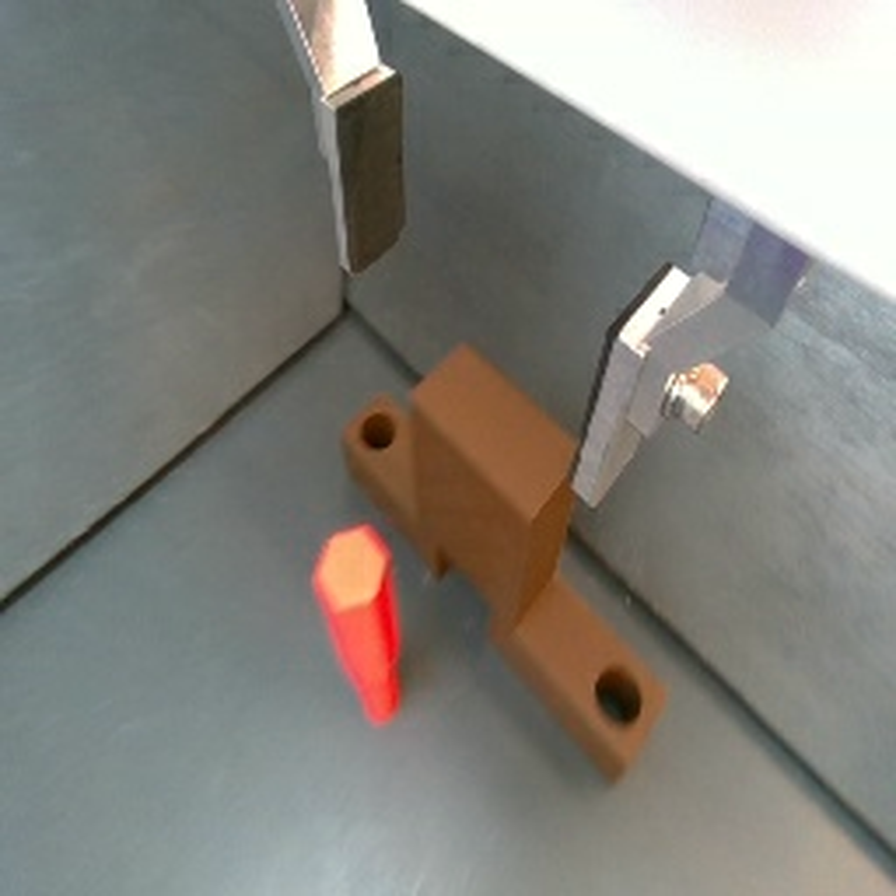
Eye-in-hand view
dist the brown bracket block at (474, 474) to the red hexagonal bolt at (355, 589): 5.3 centimetres
